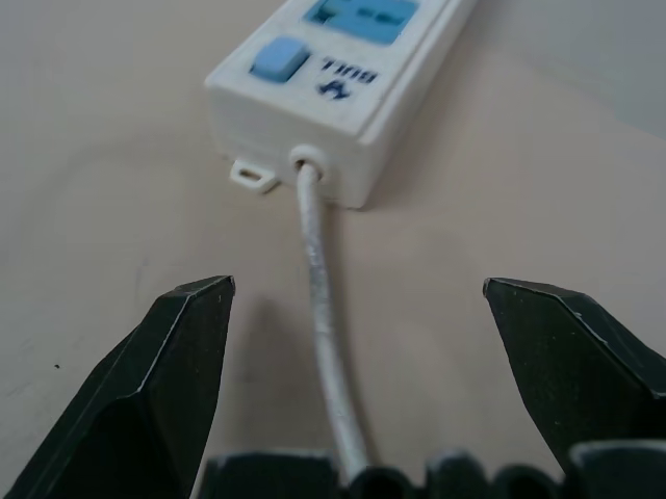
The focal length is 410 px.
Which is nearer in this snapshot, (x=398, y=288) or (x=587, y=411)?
(x=587, y=411)

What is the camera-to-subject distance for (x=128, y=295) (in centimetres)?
12.4

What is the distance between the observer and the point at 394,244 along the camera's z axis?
138 mm

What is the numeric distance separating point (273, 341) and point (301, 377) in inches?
0.52

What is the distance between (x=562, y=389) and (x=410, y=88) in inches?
4.41

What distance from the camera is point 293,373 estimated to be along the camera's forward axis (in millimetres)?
116

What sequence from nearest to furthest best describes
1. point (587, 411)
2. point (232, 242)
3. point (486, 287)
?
point (587, 411)
point (486, 287)
point (232, 242)

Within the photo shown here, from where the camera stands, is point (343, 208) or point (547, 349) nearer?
point (547, 349)

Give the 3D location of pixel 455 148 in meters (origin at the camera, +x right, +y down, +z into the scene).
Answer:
(0.051, -0.041, 0.165)

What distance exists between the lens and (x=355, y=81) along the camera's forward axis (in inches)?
5.36

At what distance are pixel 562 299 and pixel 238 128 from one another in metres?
0.112

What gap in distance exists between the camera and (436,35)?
0.523ft

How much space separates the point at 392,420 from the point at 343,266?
0.048 meters

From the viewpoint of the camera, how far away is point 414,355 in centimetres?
11.8

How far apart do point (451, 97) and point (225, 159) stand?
10.3 centimetres

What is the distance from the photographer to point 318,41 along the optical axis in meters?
0.147

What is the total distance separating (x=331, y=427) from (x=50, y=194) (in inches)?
4.73

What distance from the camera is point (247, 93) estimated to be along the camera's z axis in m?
0.131

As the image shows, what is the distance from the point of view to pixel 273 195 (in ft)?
0.484

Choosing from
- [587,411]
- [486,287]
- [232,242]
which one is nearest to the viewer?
[587,411]

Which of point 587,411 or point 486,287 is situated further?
point 486,287

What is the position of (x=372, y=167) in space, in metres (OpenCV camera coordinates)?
(0.015, -0.027, 0.137)

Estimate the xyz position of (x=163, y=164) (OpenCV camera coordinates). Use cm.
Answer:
(-6.0, -3.1, 14.9)
